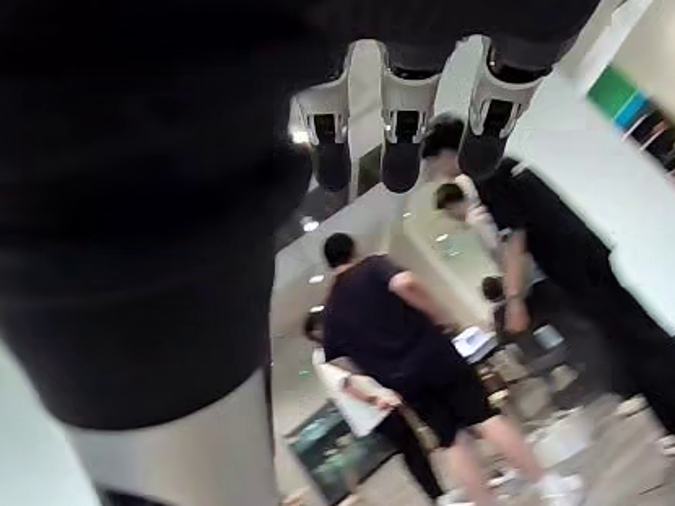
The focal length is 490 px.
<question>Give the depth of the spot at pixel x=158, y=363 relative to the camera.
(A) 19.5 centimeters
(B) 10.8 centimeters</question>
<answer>(B)</answer>
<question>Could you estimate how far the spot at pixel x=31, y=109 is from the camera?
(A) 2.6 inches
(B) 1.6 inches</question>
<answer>(A)</answer>
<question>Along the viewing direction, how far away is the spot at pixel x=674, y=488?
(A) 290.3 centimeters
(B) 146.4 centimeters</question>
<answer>(B)</answer>
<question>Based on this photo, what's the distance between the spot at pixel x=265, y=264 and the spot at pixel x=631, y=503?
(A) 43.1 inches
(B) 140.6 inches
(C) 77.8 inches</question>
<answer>(C)</answer>
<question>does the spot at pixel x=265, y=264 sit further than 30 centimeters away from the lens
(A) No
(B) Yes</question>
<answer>(A)</answer>
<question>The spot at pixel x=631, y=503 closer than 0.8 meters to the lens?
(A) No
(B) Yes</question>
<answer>(A)</answer>
